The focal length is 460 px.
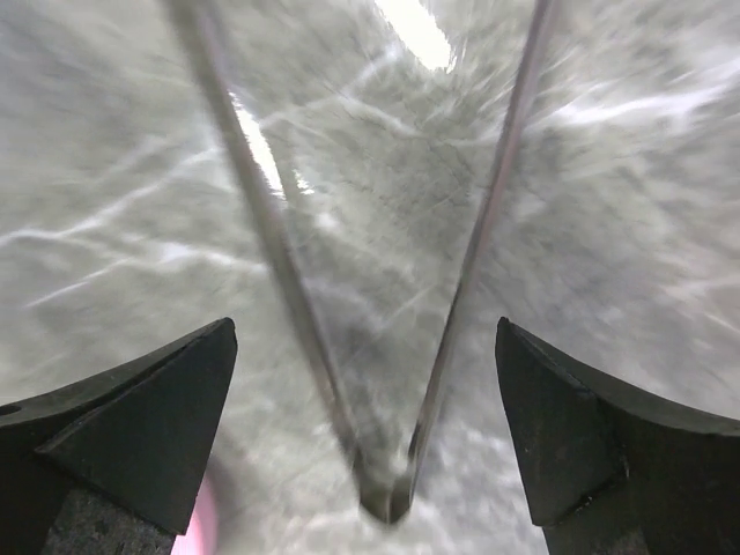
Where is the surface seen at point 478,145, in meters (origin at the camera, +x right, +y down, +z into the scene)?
(0.035, -0.045, 0.158)

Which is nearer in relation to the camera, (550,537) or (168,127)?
(550,537)

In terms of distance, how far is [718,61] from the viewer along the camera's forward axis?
0.461 feet

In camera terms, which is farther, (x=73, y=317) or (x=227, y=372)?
(x=73, y=317)

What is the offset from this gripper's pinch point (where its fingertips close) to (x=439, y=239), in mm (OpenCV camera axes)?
(28, -32, 22)

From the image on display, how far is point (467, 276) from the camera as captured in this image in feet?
0.576

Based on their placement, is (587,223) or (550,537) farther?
(587,223)

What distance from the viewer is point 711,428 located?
6.4cm

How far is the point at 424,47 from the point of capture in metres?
0.149

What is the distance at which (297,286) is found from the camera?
0.185 m

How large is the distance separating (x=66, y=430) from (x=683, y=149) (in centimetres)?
18.3

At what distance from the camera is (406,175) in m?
0.165

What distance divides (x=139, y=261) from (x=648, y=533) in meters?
0.193

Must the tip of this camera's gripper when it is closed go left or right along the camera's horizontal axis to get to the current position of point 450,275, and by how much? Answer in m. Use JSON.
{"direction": "right", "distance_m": 0.033}

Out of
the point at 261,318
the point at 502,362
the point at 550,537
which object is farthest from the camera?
the point at 261,318

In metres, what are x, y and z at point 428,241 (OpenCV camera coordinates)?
(0.019, -0.013, 0.172)

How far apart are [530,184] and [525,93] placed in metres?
0.031

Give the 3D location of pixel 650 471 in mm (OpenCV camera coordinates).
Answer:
(38, 28, 63)

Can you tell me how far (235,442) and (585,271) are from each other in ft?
0.576

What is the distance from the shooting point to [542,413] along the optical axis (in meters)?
0.105

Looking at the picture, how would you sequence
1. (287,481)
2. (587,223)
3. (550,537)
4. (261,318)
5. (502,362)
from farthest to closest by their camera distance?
(287,481), (261,318), (587,223), (502,362), (550,537)

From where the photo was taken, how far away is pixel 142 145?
17.2 centimetres

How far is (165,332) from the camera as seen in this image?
201mm

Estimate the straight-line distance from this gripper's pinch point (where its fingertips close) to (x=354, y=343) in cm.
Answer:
4.4

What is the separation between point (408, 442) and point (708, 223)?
0.147 metres

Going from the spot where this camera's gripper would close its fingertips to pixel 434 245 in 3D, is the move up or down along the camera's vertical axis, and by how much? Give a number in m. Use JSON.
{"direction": "up", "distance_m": 0.030}

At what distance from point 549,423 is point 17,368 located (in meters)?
0.246
